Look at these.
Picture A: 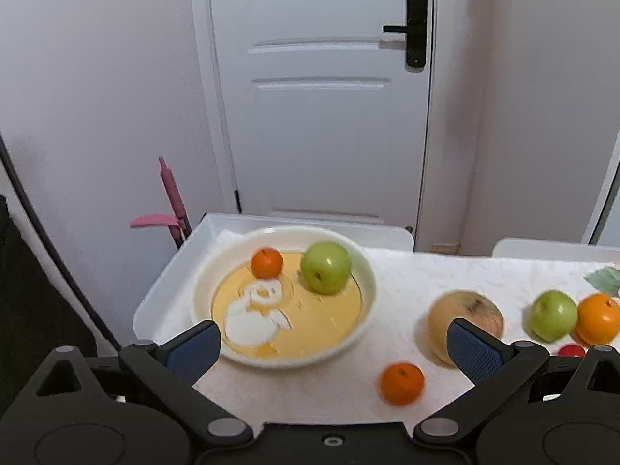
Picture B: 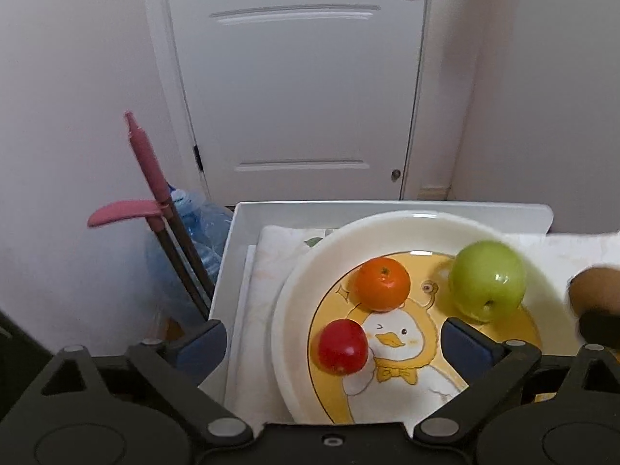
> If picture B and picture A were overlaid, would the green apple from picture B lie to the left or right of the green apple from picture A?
Right
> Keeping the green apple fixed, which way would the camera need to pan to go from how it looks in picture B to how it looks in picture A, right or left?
Right
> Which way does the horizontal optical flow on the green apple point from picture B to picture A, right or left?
Left
